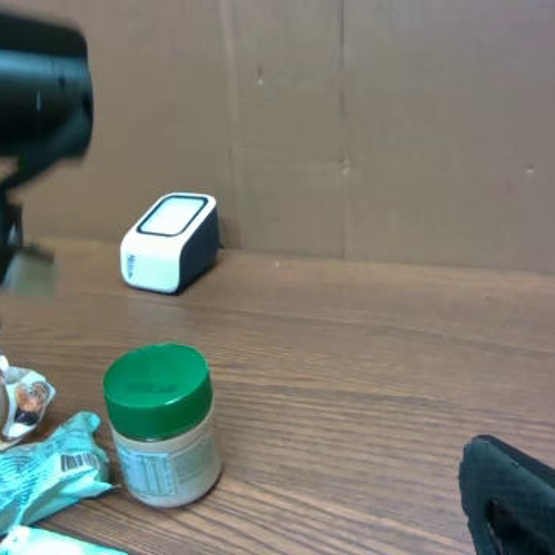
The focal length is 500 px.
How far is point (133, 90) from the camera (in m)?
0.69
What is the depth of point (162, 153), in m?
0.70
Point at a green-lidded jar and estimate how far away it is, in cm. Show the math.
Position in the image: (156, 383)
Endpoints: (151, 345), (177, 505)
Apparent span = sqrt((177 - 151)**2 + (505 - 345)**2) = 162 px
Real span ~ 10.1 cm
Distance from the camera = focal length * real span / apparent span = 500 * 10.1 / 162 = 31.2 cm
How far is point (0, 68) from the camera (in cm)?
22.0
